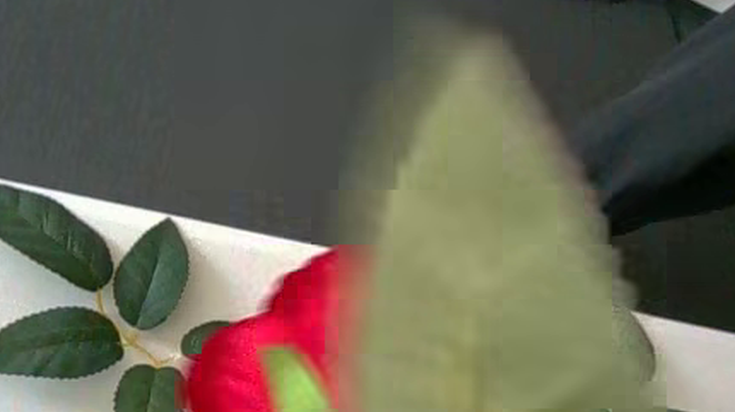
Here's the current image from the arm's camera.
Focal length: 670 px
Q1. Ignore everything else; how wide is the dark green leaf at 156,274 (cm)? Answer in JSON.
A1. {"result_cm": 3.2}

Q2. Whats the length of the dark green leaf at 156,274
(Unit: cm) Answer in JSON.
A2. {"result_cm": 4.7}

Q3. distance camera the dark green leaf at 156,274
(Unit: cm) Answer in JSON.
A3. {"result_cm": 31.3}

